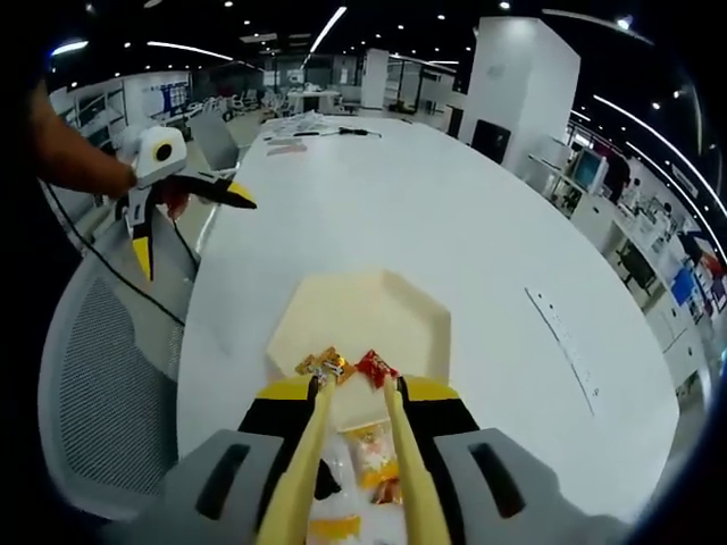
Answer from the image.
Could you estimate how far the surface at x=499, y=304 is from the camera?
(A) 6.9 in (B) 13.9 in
(B)
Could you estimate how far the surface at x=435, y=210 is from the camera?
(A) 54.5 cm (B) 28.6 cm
(A)
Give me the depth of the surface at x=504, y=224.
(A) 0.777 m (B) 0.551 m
(B)
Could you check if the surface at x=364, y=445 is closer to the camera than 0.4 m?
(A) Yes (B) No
(A)
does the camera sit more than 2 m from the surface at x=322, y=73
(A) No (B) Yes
(B)
